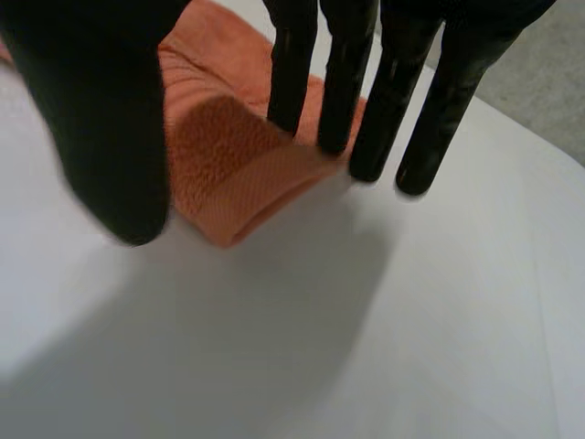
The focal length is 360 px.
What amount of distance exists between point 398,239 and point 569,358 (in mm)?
109

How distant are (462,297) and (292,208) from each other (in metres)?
0.099

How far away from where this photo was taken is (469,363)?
156 millimetres

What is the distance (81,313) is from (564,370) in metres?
0.220

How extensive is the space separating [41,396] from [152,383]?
27mm

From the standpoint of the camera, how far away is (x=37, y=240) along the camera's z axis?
0.375 feet

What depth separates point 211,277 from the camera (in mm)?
132

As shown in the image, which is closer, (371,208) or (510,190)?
(371,208)

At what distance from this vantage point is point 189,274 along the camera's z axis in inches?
5.09

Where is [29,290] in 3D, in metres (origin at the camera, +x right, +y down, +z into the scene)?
(-0.076, 0.022, 0.105)

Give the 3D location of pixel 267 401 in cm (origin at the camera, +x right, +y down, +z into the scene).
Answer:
(-0.7, 5.8, 11.2)

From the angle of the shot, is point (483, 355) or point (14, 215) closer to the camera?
point (14, 215)

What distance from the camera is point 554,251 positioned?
270 millimetres

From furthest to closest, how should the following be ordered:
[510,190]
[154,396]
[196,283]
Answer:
1. [510,190]
2. [196,283]
3. [154,396]

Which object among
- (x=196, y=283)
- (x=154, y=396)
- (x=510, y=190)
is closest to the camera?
(x=154, y=396)

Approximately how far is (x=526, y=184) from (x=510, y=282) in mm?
180

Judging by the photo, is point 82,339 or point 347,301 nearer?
point 82,339

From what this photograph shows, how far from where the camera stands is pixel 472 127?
15.85 inches

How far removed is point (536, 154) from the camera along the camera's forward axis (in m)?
0.450

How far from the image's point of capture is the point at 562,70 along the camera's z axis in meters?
0.498

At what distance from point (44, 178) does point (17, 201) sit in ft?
0.043

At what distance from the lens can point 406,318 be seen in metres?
0.158

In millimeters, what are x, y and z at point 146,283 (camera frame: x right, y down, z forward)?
(-48, 23, 120)
